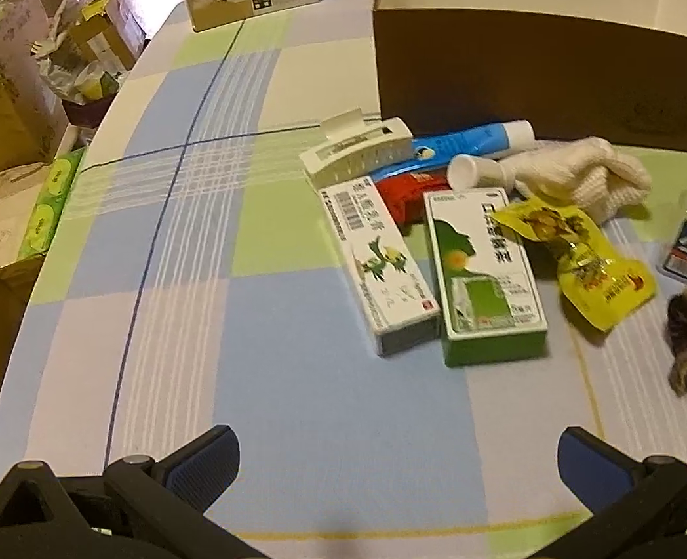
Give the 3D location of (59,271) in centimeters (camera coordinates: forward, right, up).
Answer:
(37.2, -24.6, 1.1)

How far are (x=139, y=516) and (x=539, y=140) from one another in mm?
410

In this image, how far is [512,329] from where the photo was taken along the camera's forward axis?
0.248 meters

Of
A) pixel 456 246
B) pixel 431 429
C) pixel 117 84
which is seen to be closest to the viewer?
pixel 431 429

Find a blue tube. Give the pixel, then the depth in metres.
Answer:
[472, 139], 0.370 metres

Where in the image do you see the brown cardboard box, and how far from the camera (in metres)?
[564,72], 0.330 metres

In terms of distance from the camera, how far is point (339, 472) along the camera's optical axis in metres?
0.244

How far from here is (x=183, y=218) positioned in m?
0.385

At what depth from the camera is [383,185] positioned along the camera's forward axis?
35.0 centimetres

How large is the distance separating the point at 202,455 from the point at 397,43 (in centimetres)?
32.0

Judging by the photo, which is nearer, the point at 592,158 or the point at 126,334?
the point at 592,158

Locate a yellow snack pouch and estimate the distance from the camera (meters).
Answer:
[593,272], 0.279 meters

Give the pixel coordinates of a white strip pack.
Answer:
(357, 151)

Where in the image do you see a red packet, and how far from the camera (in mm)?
(410, 197), 329 mm

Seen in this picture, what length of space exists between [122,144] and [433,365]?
1.318 feet

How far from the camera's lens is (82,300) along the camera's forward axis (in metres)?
0.347

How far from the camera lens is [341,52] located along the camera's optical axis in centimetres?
51.9

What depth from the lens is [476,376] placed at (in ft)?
0.872

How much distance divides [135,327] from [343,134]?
0.212m

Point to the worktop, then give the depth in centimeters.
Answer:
(295, 393), 27.6 centimeters

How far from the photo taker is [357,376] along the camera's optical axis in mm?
277

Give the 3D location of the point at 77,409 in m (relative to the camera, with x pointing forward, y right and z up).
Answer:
(0.289, -0.183, -0.083)

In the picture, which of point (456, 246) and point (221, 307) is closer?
point (456, 246)
